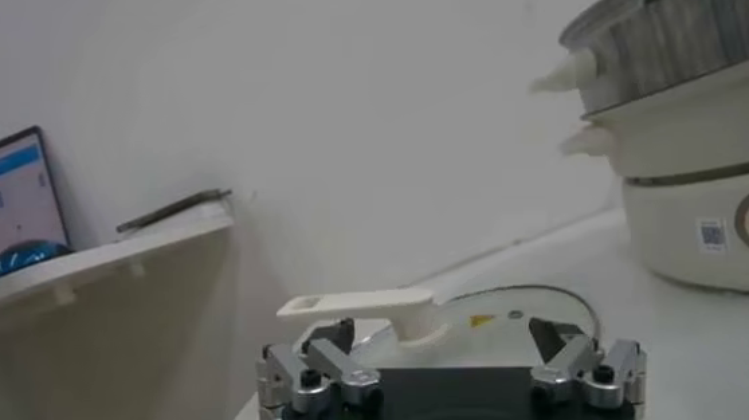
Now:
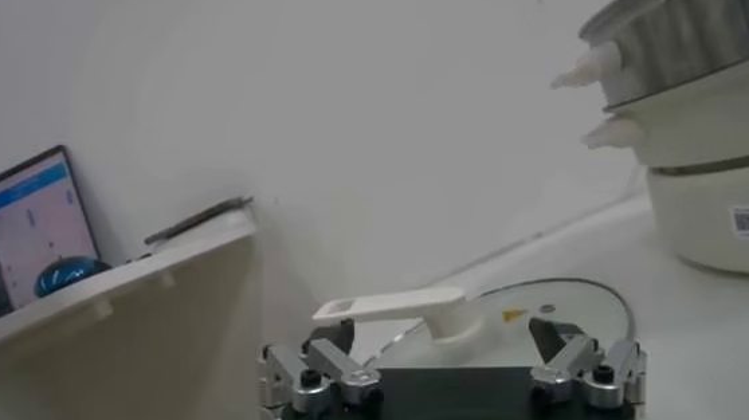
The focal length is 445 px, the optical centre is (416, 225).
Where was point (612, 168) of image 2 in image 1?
[594, 178]
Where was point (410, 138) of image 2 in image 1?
[393, 138]
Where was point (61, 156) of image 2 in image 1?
[35, 138]
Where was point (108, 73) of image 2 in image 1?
[88, 54]
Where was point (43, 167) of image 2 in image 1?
[15, 148]
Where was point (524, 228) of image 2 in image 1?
[503, 234]
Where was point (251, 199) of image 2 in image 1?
[230, 191]
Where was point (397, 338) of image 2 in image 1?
[366, 340]
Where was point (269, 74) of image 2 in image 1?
[253, 65]
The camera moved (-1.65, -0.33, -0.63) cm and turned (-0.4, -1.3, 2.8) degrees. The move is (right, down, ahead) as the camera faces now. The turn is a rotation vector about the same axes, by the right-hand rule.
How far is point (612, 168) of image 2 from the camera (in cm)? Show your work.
In image 1: (594, 178)
Lens distortion: small
Corrected for the turn = (594, 178) rotated by (0.4, 1.3, -2.8) degrees = (603, 165)
Disparity in x = 603 − 612 = -9 px, too small to triangulate
Depth by eye ≈ 65.9 cm
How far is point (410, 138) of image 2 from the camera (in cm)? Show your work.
In image 1: (393, 138)
Lens distortion: small
Corrected for the turn = (393, 138) rotated by (0.4, 1.3, -2.8) degrees = (399, 136)
Disparity in x = 399 − 410 = -11 px
Pixels from centre = 399 − 416 = -17 px
Depth = (focal length × move right − pixels from centre × move ahead) / disparity = (445 × (-1.65) − (-17) × (-0.63)) / (-11) = (-734.25 − 10.71) / (-11) = -744.96 / (-11) = 67.7 cm
